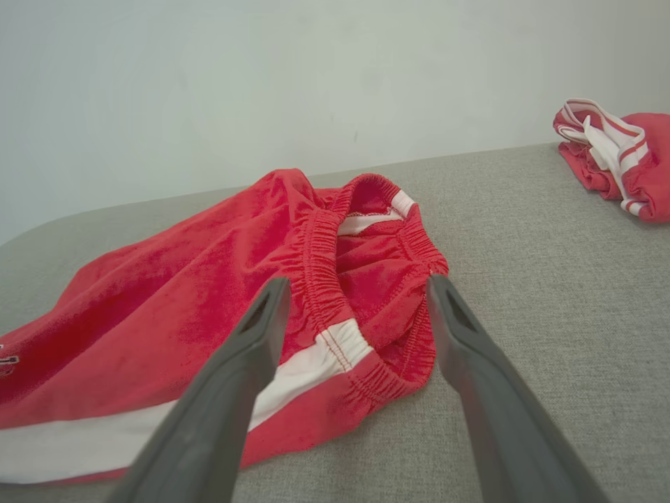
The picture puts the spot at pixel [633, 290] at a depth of 172 millimeters.
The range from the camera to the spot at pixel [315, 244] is 188 millimeters.
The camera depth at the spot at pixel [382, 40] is 517 millimeters.
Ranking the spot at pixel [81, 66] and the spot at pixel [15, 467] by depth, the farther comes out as the spot at pixel [81, 66].
